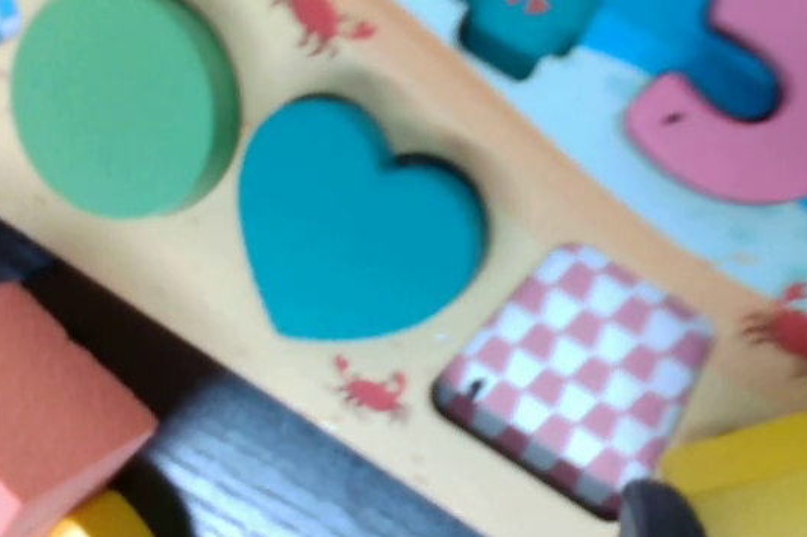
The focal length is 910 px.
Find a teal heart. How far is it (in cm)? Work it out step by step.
Pixel: (365, 238)
Endpoints: (332, 97), (391, 332)
Span in pixels = √((391 − 332)² + (332 − 97)²) = 242 px
Real span ≈ 2.7 cm
Distance = focal length × real span ÷ span in pixels = 910 × 2.7 ÷ 242 = 10.2 cm
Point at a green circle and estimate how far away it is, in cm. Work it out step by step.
Pixel: (126, 93)
Endpoints: (12, 101), (238, 101)
Span in pixels = 238 − 12 = 226 px
Real span ≈ 2.7 cm
Distance = focal length × real span ÷ span in pixels = 910 × 2.7 ÷ 226 = 10.9 cm
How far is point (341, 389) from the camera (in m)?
0.111
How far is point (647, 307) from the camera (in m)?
0.102
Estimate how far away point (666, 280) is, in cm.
9.9
